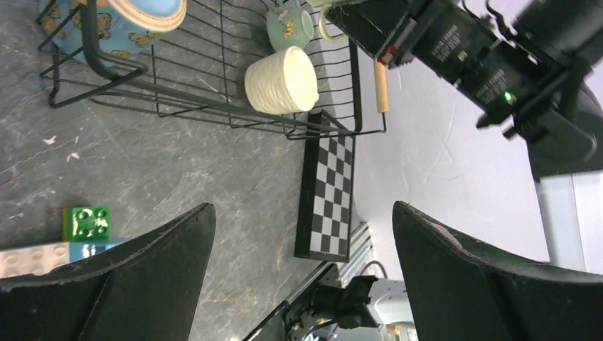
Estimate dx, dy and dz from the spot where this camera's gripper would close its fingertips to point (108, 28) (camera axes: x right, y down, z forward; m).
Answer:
(-0.167, -0.141, 0.111)

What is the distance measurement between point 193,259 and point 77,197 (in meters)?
0.282

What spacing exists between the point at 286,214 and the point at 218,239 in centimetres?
16.6

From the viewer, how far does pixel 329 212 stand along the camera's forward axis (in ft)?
2.146

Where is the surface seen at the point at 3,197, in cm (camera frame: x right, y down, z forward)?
(-27.4, 2.4, 27.6)

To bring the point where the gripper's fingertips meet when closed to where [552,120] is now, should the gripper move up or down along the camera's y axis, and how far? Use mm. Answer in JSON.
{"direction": "up", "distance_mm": 62}

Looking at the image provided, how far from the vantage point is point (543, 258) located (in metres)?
0.663

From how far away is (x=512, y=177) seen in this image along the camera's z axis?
651mm

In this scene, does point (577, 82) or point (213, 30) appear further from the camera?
point (213, 30)

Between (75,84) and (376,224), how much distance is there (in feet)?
2.424

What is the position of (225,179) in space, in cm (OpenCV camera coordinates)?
(-12.8, 1.2, 48.3)

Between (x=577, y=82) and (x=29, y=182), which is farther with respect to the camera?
(x=29, y=182)

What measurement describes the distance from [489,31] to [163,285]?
0.315 metres

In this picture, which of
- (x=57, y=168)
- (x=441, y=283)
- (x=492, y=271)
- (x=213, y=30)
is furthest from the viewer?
(x=213, y=30)

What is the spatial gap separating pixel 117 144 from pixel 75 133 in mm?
42

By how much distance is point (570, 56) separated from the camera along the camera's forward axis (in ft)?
0.800

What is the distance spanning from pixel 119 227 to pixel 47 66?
184 millimetres

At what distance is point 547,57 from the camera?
0.820 feet

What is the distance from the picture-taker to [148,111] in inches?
15.40

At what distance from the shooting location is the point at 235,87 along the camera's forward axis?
510 mm

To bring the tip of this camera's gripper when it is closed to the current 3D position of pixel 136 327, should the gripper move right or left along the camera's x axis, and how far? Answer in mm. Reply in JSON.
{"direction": "left", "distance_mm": 43}

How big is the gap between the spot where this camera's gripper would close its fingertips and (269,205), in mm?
417

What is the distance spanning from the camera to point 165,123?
0.409m

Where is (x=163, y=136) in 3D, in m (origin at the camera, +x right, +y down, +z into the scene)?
(-0.189, -0.047, 0.405)

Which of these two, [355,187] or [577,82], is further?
[355,187]

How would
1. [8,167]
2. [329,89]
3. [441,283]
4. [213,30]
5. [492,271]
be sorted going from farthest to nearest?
[329,89] → [213,30] → [8,167] → [441,283] → [492,271]

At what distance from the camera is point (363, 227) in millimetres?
859
